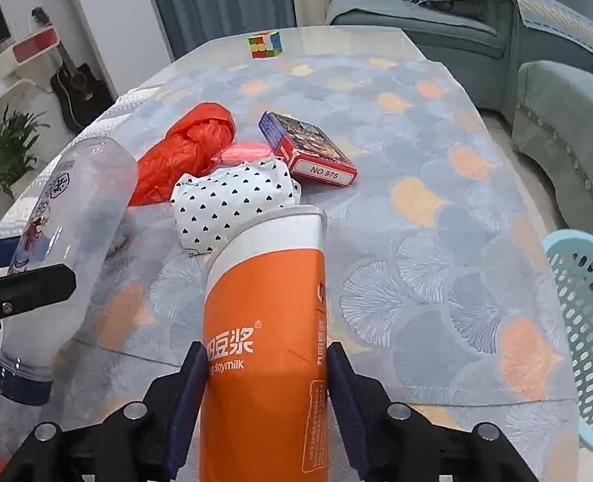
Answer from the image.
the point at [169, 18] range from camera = 174 cm
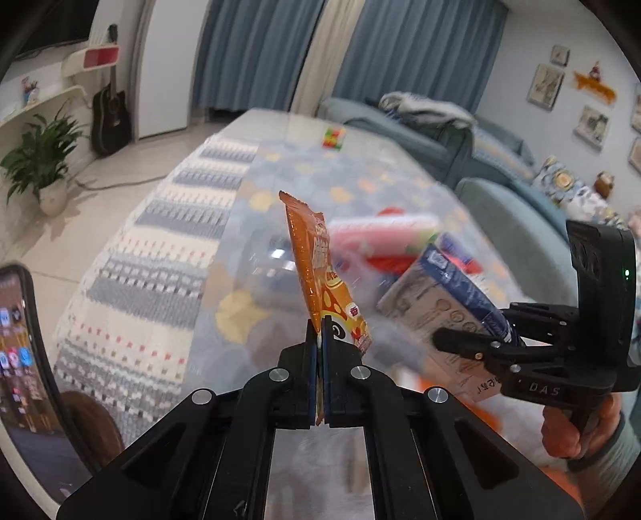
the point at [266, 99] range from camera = 176 cm
